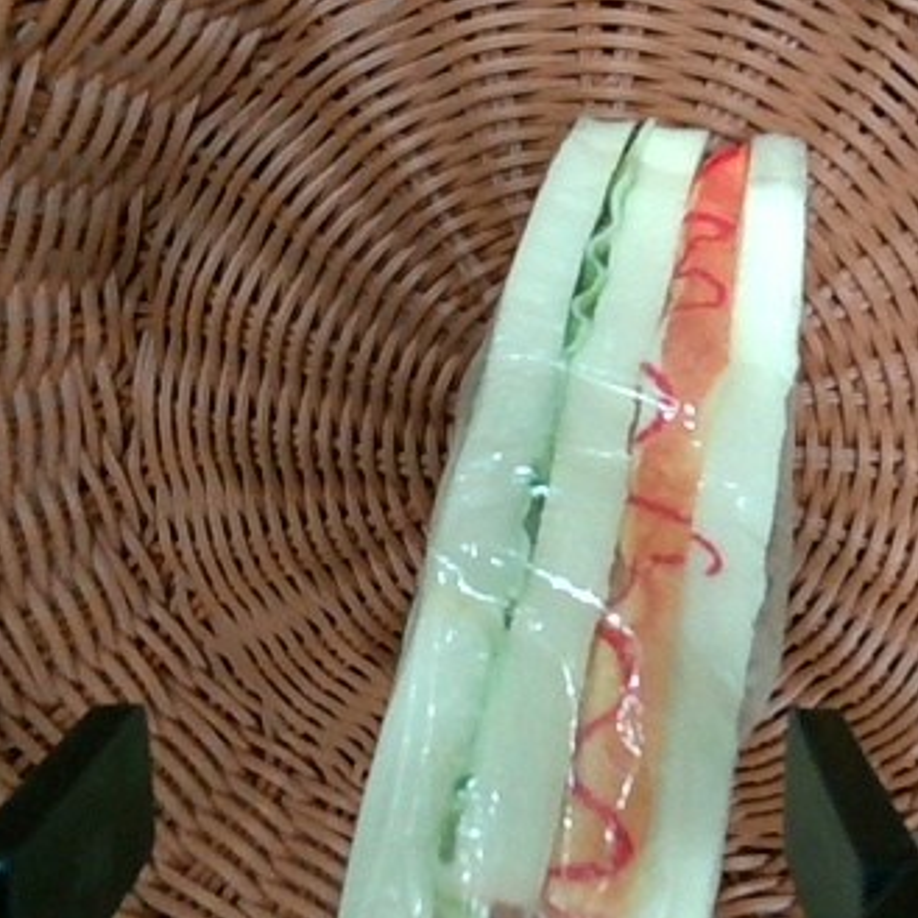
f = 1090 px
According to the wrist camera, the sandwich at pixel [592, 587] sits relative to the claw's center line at 0.9 inches up.
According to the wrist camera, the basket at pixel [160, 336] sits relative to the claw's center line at 1.9 inches up.
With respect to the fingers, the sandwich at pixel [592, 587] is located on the right.
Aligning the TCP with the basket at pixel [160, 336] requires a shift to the left.
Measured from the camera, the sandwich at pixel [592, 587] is 6.1 inches away.
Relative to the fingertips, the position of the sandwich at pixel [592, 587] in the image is higher.
